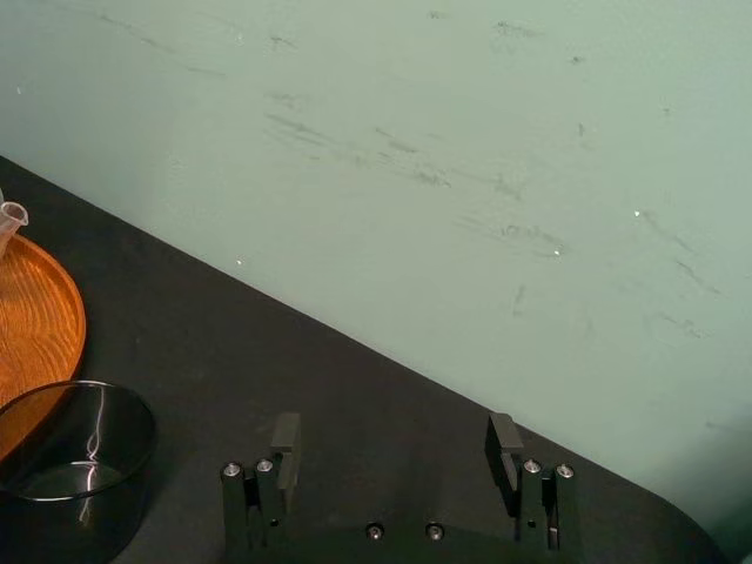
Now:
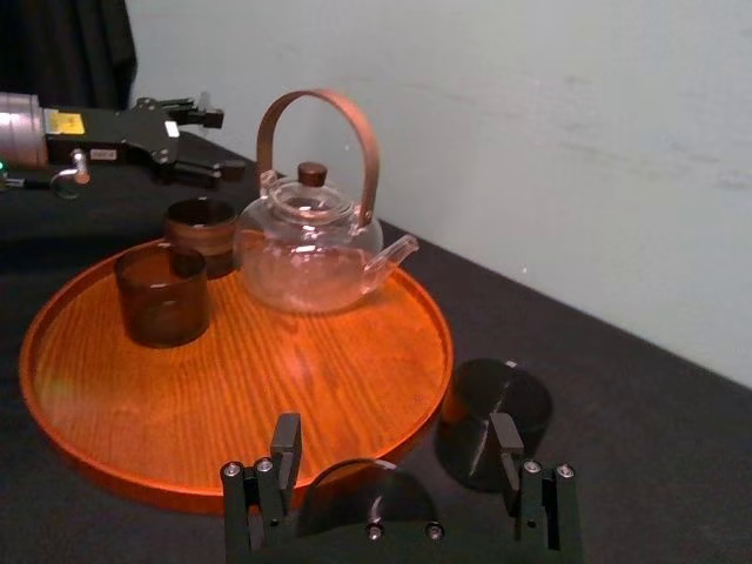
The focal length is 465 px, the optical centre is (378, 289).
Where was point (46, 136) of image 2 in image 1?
out of view
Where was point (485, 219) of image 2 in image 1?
[192, 197]
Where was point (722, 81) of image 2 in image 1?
[416, 66]
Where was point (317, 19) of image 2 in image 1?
out of view
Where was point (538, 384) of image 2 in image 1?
[150, 413]
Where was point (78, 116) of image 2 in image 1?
out of view
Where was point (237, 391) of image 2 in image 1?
out of view
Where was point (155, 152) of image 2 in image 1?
out of view
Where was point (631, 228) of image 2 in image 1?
[341, 219]
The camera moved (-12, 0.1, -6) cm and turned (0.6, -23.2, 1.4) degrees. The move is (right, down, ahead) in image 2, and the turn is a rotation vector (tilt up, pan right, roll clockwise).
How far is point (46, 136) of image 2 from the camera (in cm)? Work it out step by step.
In image 1: out of view, so can't triangulate
Depth by eye ≈ 34.7 cm
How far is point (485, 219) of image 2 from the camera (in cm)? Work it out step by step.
In image 1: (192, 197)
Lens distortion: small
Corrected for the turn = (192, 197) rotated by (-0.6, 23.2, -1.4) degrees = (388, 211)
Parallax in x = 388 − 485 = -97 px
Pixels from centre = 388 − 378 = 10 px
Depth = (focal length × move right − pixels from centre × move ahead) / parallax = (465 × (-12) − 10 × (-6)) / (-97) = (-5580 − (-60)) / (-97) = -5520 / (-97) = 56.9 cm
